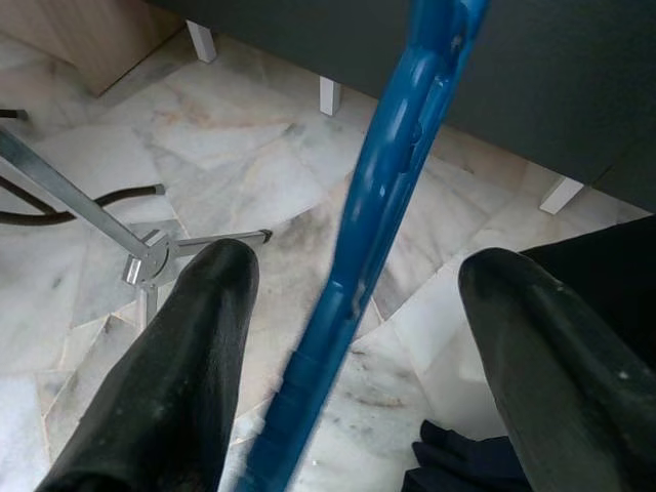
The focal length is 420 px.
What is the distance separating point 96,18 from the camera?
946 mm

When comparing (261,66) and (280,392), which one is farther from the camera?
(261,66)

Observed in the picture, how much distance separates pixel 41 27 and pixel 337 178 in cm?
73.8

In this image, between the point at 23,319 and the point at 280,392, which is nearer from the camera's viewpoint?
the point at 280,392

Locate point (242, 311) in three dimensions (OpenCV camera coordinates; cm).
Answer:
(-2.1, 1.6, 9.6)

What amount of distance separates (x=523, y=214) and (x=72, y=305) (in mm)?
962

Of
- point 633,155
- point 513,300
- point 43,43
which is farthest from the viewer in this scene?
point 43,43

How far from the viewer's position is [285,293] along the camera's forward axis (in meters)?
0.832

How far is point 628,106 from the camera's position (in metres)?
0.571

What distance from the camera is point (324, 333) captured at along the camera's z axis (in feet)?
0.296

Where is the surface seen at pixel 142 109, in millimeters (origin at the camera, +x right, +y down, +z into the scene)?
(-480, -330, 1034)

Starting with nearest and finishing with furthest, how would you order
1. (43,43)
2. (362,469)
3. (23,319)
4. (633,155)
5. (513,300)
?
(513,300) → (633,155) → (362,469) → (23,319) → (43,43)

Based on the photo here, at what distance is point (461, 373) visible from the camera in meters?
0.772

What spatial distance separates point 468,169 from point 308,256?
1.406 ft

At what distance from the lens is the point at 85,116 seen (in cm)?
101.9

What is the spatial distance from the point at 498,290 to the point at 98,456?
3.05 inches

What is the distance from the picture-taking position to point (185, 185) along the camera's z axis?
940 millimetres

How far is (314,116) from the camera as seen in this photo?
1032mm

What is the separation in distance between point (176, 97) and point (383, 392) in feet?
2.824

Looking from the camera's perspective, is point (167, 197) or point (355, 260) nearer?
point (355, 260)

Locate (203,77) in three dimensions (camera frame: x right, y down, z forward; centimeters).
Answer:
(-34.3, -43.0, 108.5)

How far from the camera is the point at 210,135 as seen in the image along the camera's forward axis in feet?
3.285

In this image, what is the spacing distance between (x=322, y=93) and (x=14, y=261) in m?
0.762
